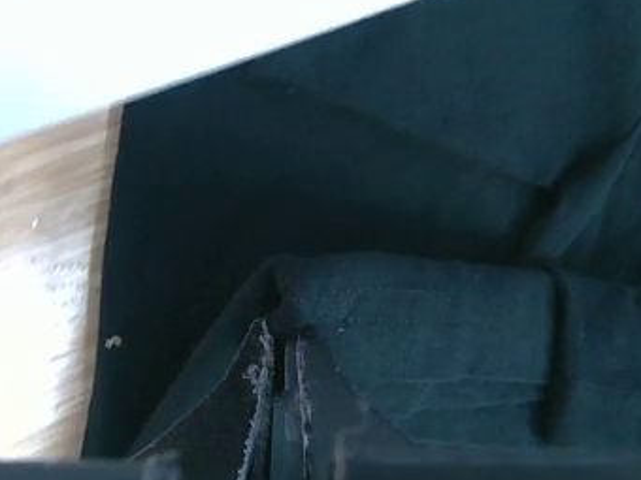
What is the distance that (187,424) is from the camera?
0.093 meters

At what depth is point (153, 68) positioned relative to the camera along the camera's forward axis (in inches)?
3.20

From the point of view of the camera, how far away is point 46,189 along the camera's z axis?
0.180 meters

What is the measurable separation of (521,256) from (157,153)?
0.130 meters

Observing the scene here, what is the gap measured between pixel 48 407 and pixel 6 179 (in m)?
0.064

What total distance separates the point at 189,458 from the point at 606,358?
7.53 inches

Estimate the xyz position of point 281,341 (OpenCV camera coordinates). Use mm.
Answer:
(-7, 19, 135)

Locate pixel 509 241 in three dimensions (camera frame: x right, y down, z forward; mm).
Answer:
(63, 1, 250)

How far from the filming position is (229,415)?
0.313 feet

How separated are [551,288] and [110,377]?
0.456 ft

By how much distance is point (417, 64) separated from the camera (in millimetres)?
211

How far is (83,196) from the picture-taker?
185 mm

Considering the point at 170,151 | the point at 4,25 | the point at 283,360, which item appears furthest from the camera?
the point at 170,151

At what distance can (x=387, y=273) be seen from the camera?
21.2 centimetres

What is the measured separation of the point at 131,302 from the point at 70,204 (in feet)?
0.101

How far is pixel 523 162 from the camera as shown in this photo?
24.0cm

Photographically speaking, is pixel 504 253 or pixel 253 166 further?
pixel 504 253

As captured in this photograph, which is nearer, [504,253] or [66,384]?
[66,384]

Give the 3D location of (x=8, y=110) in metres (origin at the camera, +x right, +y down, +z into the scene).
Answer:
(-0.032, -0.013, 0.076)

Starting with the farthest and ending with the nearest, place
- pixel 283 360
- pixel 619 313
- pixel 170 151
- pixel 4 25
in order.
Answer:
pixel 619 313 → pixel 170 151 → pixel 283 360 → pixel 4 25

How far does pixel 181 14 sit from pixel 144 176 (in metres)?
0.109

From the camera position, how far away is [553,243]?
252 mm
